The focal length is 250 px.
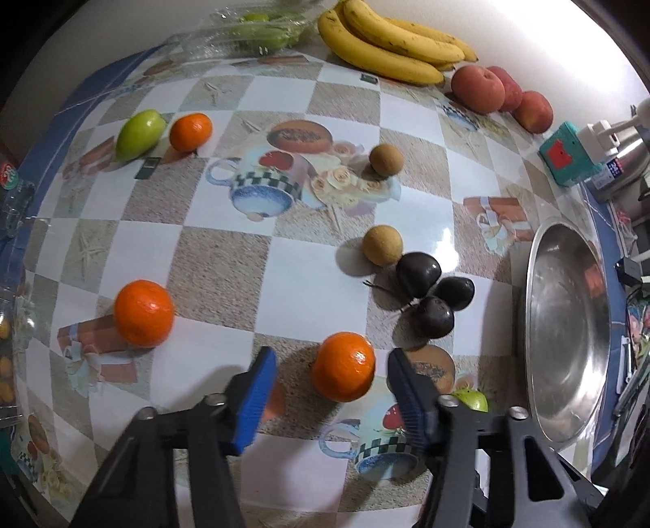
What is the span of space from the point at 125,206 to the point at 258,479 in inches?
8.90

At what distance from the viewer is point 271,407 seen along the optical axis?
0.133 metres

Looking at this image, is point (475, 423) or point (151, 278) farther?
point (151, 278)

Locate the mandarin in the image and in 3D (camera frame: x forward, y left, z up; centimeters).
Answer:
(344, 366), at (11.2, -0.7, -3.8)

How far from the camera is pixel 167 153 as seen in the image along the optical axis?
15.9 centimetres

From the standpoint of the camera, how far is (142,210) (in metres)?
0.147

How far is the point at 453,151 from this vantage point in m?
0.195

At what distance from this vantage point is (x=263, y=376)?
0.096 m

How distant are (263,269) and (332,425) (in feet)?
0.344

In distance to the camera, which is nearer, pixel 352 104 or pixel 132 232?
pixel 132 232

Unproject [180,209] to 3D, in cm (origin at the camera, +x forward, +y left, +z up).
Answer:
(15.2, 10.7, 5.5)

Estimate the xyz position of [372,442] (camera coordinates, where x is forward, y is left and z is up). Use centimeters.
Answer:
(13.5, -2.8, -10.0)

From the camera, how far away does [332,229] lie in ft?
0.535

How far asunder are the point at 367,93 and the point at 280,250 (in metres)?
0.193

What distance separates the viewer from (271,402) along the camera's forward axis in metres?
0.134

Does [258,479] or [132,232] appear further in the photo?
[132,232]

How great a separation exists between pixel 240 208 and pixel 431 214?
14.1 cm

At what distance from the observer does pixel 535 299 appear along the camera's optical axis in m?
0.177
